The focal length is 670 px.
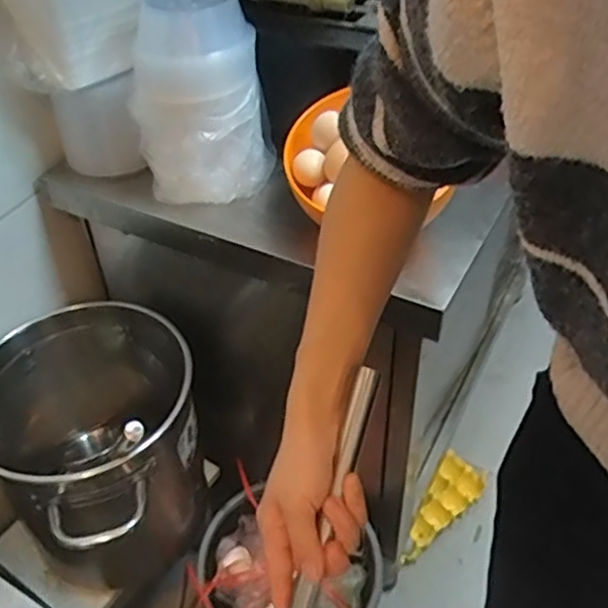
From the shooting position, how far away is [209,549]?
99.3 cm

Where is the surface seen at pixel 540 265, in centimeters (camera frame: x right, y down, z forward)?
(11.5, -1.9, 33.1)

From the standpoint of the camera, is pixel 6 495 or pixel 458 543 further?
pixel 458 543

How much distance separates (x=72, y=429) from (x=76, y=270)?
26.2 centimetres

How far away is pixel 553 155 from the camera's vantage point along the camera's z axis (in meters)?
0.273

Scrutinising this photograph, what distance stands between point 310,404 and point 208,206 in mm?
439

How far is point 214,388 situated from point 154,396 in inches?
6.32

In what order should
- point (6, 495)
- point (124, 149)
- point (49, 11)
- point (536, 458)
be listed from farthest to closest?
point (6, 495) > point (124, 149) > point (49, 11) > point (536, 458)

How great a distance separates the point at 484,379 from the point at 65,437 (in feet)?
3.081

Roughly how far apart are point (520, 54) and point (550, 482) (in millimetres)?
480

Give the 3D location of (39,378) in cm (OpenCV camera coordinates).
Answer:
(-40.7, 11.5, 101.9)

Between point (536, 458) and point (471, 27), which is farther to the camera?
point (536, 458)

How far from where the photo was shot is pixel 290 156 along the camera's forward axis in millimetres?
764

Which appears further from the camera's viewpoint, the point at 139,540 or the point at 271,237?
the point at 139,540

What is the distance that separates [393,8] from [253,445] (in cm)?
95.2

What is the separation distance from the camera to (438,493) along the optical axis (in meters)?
1.366

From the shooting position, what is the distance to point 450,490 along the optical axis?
137.1cm

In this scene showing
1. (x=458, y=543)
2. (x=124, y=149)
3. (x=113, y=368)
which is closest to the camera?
(x=124, y=149)

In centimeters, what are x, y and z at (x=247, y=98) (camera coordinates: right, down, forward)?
(-6.9, -25.3, 81.0)

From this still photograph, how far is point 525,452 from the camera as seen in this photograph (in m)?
0.627

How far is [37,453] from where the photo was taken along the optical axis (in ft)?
3.480

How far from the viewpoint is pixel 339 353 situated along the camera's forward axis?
48.5 cm

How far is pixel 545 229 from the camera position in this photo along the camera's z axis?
305 mm
